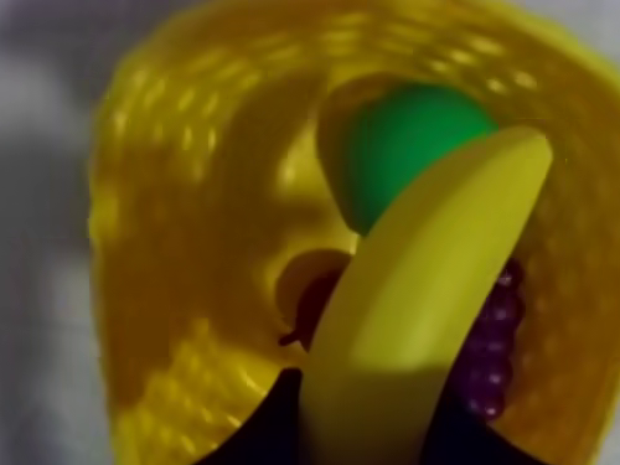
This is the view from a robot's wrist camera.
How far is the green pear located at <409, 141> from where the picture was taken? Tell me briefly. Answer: Depth: 0.170 m.
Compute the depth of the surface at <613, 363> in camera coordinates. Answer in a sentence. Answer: It's 0.152 m away.
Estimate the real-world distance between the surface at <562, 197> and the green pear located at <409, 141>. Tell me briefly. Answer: 0.071 m or so.
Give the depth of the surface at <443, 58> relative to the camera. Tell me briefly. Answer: About 0.167 m.
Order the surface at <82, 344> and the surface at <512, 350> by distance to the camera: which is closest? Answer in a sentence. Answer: The surface at <512, 350> sits closer.
